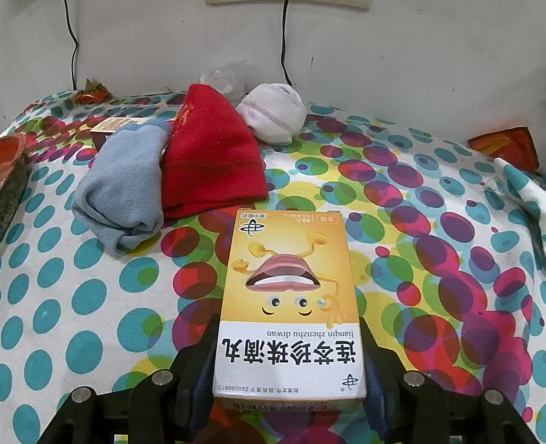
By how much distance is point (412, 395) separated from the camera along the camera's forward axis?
0.062 metres

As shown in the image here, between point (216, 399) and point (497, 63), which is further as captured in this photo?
point (497, 63)

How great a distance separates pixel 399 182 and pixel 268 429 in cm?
18.1

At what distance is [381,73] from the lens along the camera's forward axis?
240 mm

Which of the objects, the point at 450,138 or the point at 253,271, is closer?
the point at 253,271

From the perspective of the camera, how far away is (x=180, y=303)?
13.2 cm

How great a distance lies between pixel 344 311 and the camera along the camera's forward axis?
0.313 ft

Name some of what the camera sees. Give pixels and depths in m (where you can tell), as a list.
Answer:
- red hat (210, 158): 0.173 m
- polka-dot cloth (56, 330): 0.116 m
- white sock (275, 114): 0.204 m
- blue sock (121, 191): 0.134 m
- brown box (115, 126)

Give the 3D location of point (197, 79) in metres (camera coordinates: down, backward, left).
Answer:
(-0.175, -0.311, 0.093)

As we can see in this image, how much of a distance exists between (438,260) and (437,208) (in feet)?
0.158

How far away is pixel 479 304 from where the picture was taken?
0.404ft

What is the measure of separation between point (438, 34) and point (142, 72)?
0.351m

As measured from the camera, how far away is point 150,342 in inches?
4.58

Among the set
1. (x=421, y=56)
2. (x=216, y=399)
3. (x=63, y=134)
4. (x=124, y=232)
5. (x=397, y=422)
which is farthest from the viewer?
(x=63, y=134)

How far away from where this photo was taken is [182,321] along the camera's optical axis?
124 millimetres

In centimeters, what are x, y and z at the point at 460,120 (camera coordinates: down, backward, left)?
(-11.1, -23.5, -19.0)

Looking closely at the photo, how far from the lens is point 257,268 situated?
109 millimetres

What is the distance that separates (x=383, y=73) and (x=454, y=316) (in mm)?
230
